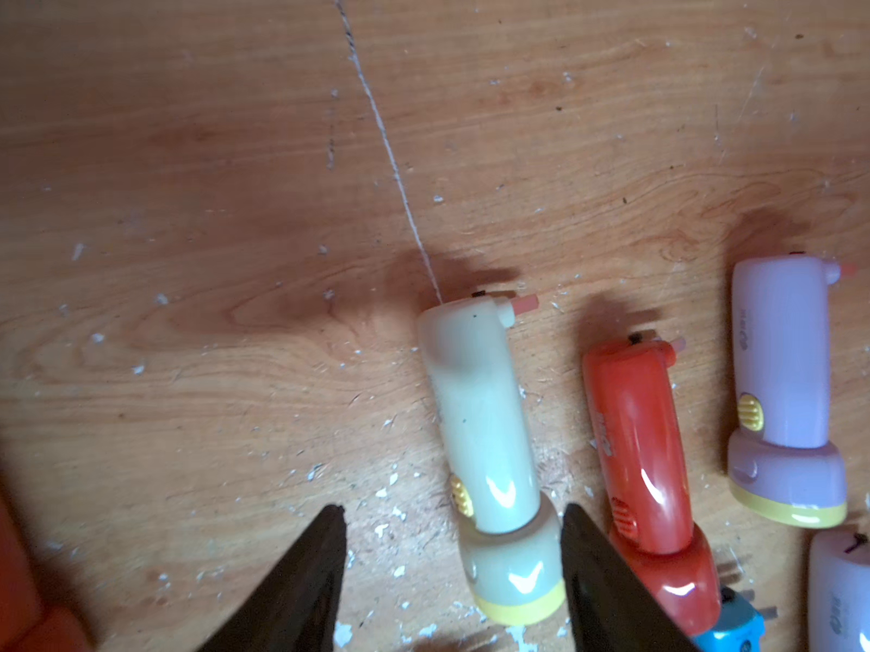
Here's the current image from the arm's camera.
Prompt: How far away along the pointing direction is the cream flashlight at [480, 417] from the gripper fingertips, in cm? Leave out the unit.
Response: 5.0

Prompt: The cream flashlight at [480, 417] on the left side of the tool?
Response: No.

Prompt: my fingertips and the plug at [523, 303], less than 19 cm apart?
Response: Yes.

